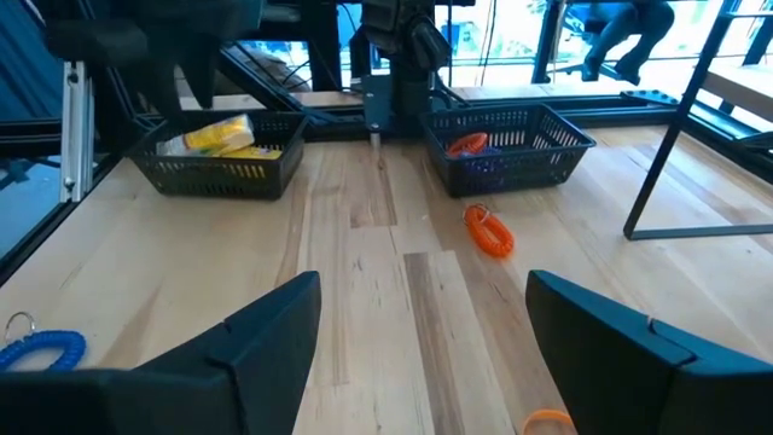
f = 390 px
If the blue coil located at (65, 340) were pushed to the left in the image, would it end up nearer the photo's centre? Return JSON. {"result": "no"}
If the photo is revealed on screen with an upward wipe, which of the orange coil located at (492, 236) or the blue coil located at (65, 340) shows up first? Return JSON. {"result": "the blue coil"}
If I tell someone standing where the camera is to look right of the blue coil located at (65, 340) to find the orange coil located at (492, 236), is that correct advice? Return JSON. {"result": "yes"}
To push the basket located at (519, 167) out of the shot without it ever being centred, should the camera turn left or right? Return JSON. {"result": "left"}
